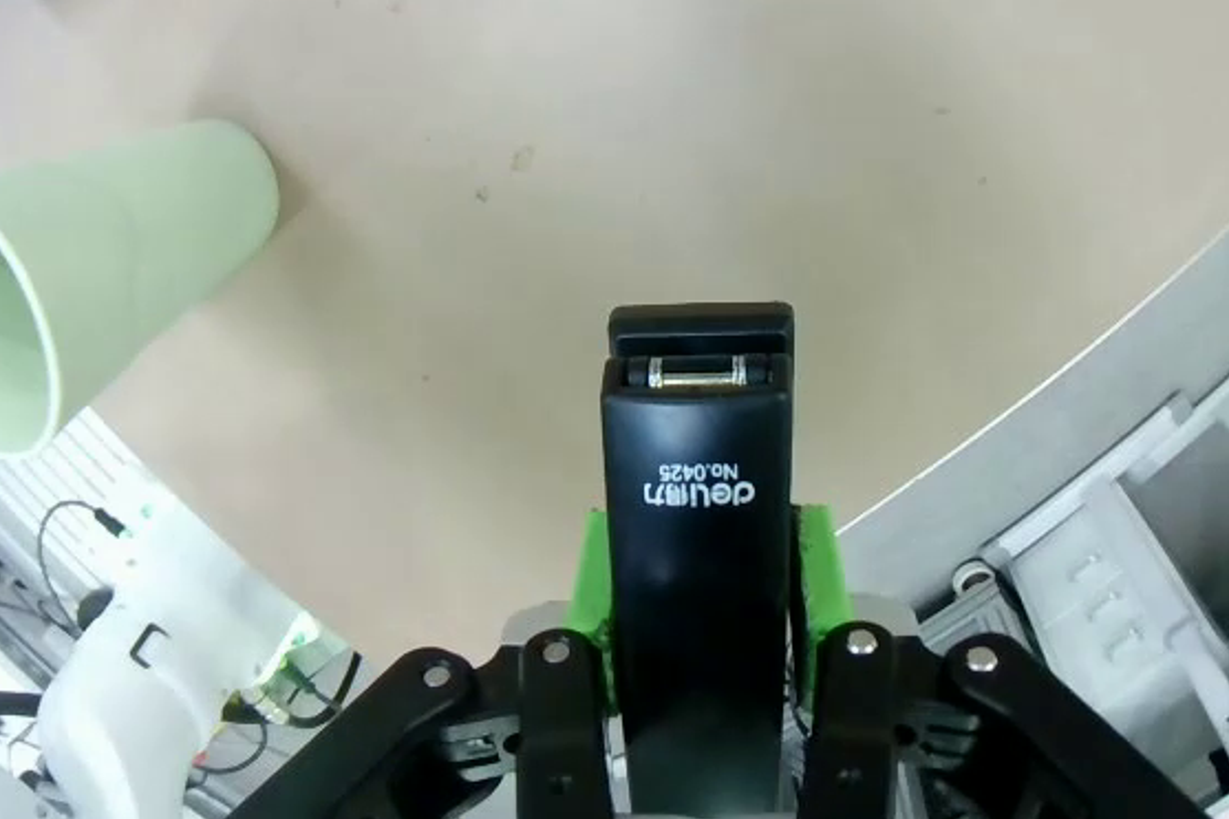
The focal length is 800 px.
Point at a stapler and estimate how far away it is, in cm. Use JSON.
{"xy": [696, 502], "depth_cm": 12.0}
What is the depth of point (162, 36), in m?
0.288
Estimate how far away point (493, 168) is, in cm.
30.7
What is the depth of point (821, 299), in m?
0.322
